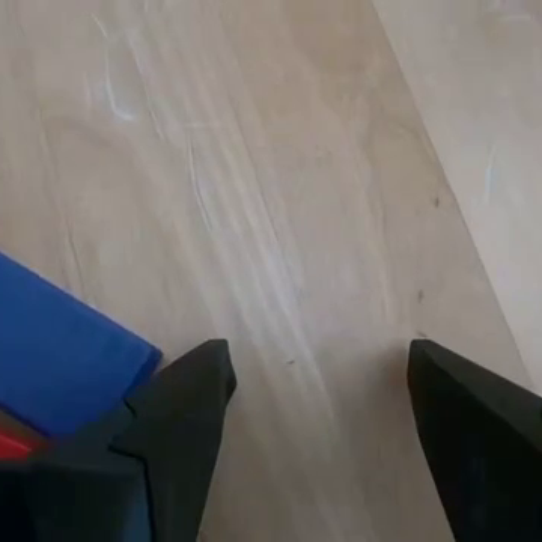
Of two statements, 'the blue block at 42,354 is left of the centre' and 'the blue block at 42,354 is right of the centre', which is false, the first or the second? the second
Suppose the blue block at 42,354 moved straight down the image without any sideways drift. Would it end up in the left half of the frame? yes
